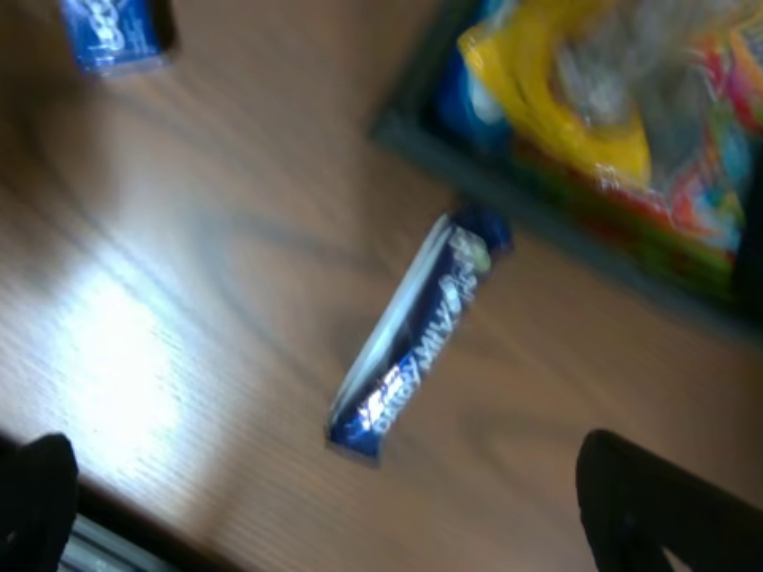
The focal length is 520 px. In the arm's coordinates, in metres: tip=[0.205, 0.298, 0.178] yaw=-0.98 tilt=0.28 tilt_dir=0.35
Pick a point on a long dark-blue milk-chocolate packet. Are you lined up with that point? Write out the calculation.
Long dark-blue milk-chocolate packet: at (466, 245)
Spot straight below the gripper: (295, 293)
Error right in the image ≈ 0.086 m
Error up in the image ≈ 0.028 m
Image right, in the arm's axes = (cos(yaw), sin(yaw)) = (cos(-0.98), sin(-0.98)) = (0.557, -0.830)
Image up, in the arm's axes = (-sin(yaw), cos(yaw)) = (0.830, 0.557)
Move = error right × image right + error up × image up = 0.086 × (0.557, -0.830) + 0.028 × (0.830, 0.557) = (0.071, -0.056) m
New position = tip + move = (0.205, 0.298) + (0.071, -0.056) = (0.276, 0.242) m
Distance to move = √(0.071² + (-0.056)²) = 0.090 m
Lined up (within 0.02 m)? 0.090 ≥ 0.02, so no
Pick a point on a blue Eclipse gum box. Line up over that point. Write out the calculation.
Blue Eclipse gum box: at (120, 46)
Spot straight below the gripper: (295, 293)
Error right in the image ≈ -0.080 m
Error up in the image ≈ 0.118 m
Image right, in the arm's axes = (cos(yaw), sin(yaw)) = (cos(-0.98), sin(-0.98)) = (0.557, -0.830)
Image up, in the arm's axes = (-sin(yaw), cos(yaw)) = (0.830, 0.557)
Move = error right × image right + error up × image up = -0.080 × (0.557, -0.830) + 0.118 × (0.830, 0.557) = (0.053, 0.132) m
New position = tip + move = (0.205, 0.298) + (0.053, 0.132) = (0.258, 0.430) m
Distance to move = √(0.053² + 0.132²) = 0.142 m
Lined up already (within 0.02 m)? 0.142 ≥ 0.02, so no
